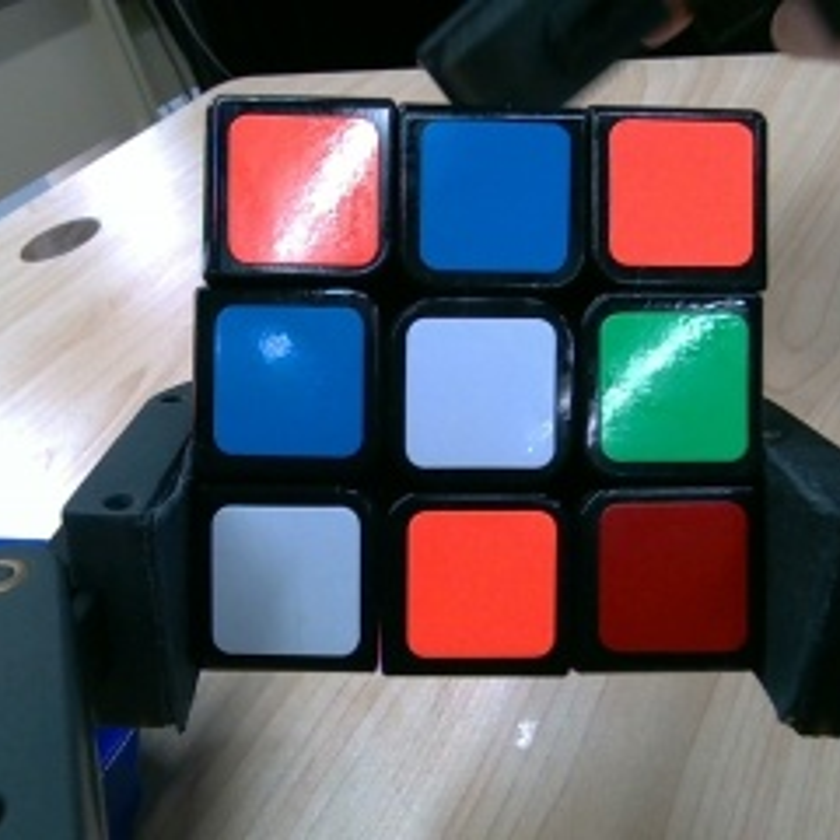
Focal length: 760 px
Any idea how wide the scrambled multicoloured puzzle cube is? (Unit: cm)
It measures about 5.7 cm.

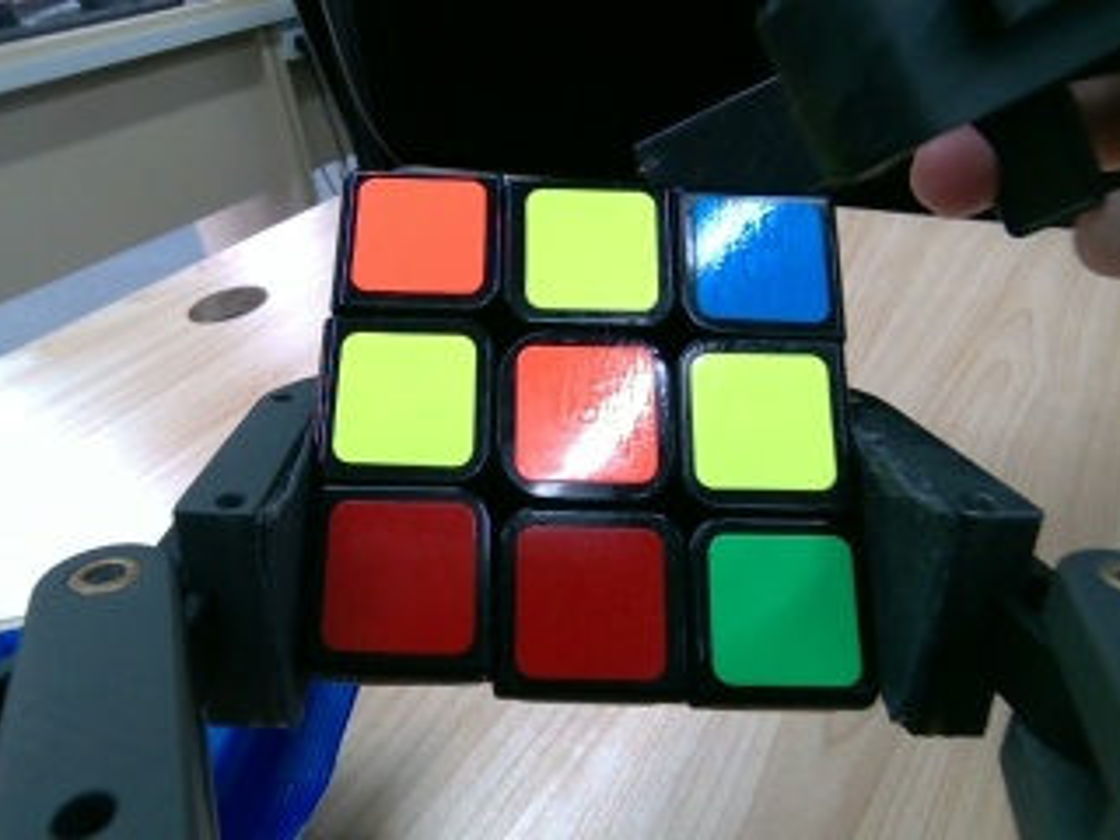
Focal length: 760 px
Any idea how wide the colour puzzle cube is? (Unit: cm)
It measures about 5.7 cm.

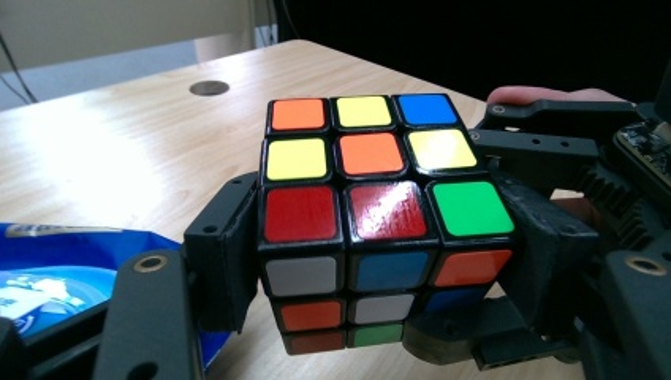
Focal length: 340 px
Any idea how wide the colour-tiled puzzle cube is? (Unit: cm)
It measures about 4.9 cm.

